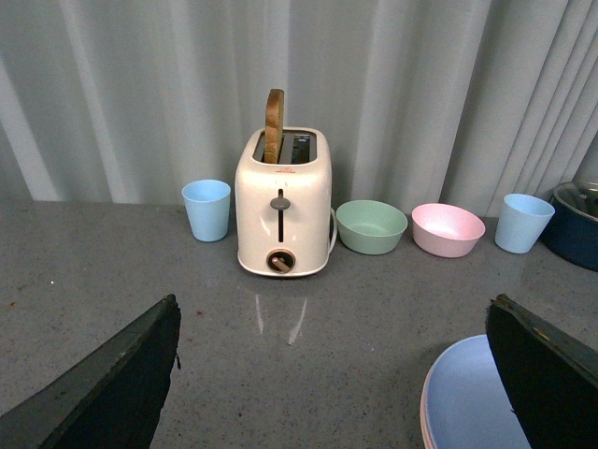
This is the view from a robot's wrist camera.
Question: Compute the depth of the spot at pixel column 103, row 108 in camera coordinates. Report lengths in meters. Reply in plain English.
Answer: In this image, the depth of the spot at pixel column 103, row 108 is roughly 0.624 meters.

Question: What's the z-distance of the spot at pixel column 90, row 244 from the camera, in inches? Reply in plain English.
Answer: The spot at pixel column 90, row 244 lies at roughly 24.2 inches from the camera.

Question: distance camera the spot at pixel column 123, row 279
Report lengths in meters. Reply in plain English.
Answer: The spot at pixel column 123, row 279 is at a depth of 0.541 meters.

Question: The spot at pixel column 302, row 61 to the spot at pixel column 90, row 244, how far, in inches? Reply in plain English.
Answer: From the spot at pixel column 302, row 61 to the spot at pixel column 90, row 244 it is 18.3 inches.

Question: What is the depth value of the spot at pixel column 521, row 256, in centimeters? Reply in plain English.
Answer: The estimated depth of the spot at pixel column 521, row 256 from the camera is 62.3 centimeters.

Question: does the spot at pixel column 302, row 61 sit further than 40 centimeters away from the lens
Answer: yep

